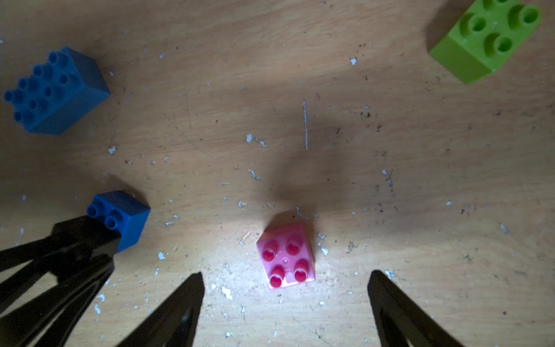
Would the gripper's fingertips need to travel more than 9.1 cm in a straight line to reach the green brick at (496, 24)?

yes

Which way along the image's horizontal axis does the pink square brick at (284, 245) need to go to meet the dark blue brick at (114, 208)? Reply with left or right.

left

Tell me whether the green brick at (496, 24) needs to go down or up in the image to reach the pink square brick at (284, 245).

down

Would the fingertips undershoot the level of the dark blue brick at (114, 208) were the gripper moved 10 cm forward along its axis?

no

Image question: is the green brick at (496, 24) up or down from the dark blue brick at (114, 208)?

up

